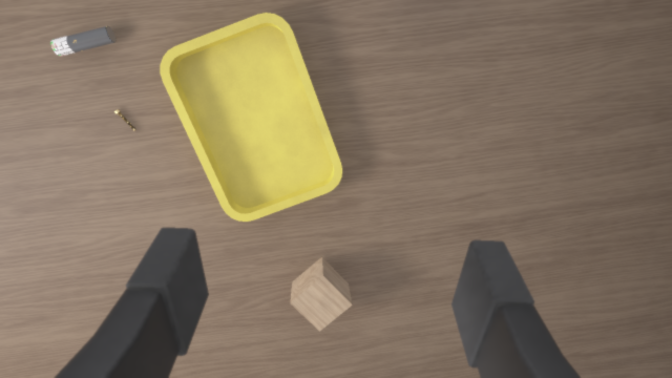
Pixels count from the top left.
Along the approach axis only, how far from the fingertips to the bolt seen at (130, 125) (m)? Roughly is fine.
It's 0.27 metres.

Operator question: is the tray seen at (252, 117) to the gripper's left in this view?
yes

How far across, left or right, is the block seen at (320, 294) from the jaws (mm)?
Something like 18 millimetres to the left.

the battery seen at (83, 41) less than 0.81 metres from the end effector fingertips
yes

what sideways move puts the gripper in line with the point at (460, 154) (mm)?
From here, 123 millimetres to the right.

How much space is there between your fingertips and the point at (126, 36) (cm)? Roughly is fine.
Looks like 36 centimetres.

